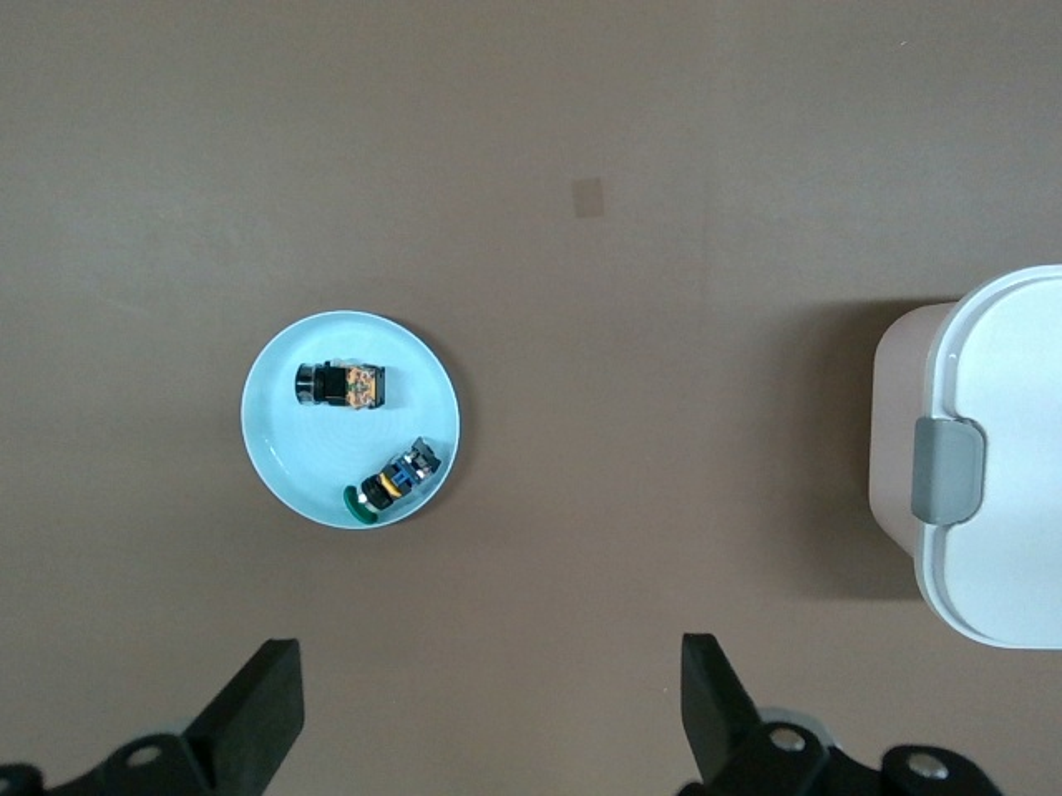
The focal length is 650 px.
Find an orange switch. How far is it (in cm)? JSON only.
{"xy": [344, 387], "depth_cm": 52.2}
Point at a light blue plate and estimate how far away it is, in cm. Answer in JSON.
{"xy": [279, 453], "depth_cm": 55.9}
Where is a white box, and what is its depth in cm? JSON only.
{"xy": [1004, 417], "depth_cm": 37.3}
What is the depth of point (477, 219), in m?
0.520
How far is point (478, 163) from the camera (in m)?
0.514
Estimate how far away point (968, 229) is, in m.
0.502
